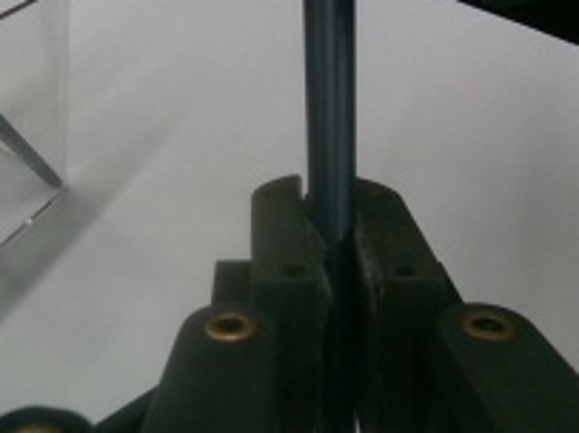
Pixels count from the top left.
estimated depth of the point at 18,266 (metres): 0.205
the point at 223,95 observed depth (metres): 0.301
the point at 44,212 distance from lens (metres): 0.223
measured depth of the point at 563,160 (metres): 0.330
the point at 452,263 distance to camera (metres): 0.255
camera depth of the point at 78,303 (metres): 0.201
